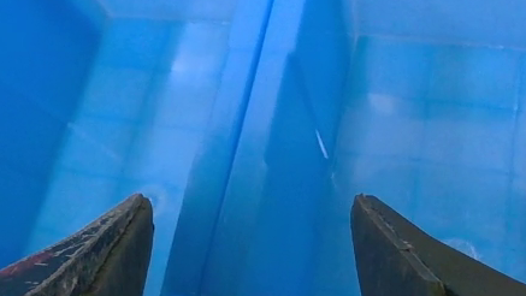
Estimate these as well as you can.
- axial distance tip to the blue three-compartment bin at [453, 31]: 12.7 centimeters
- the blue three-compartment bin at [453, 31] horizontal side vs hand: right
